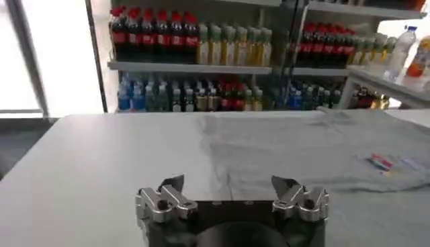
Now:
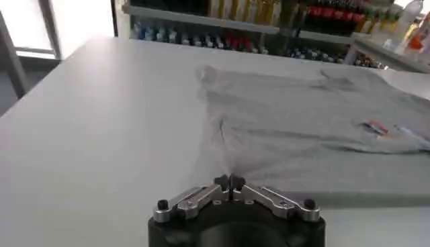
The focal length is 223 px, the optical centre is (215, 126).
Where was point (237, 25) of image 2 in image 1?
[228, 69]
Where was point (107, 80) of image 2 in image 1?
[73, 189]
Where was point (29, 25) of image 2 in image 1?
[16, 87]
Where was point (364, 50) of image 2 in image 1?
[361, 81]
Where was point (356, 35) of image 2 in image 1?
[350, 68]
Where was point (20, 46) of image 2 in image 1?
[5, 109]
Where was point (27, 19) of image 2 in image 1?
[14, 81]
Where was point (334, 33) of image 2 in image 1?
[327, 66]
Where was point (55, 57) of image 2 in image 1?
[43, 115]
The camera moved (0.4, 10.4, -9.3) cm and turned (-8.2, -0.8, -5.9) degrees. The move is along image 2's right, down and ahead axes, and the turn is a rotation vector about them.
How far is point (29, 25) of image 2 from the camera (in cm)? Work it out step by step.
Same point in image 1: (16, 87)
Lens distortion: small
Without the rotation = (16, 87) rotated by (8.2, 0.8, 5.9) degrees = (20, 33)
Disparity in x = 20 - 29 = -9 px, too small to triangulate
Depth ≈ 172.1 cm
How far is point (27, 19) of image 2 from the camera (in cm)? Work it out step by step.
Same point in image 1: (14, 81)
Lens distortion: small
Without the rotation = (14, 81) rotated by (8.2, 0.8, 5.9) degrees = (18, 26)
Disparity in x = 18 - 27 = -9 px, too small to triangulate
Depth ≈ 169.6 cm
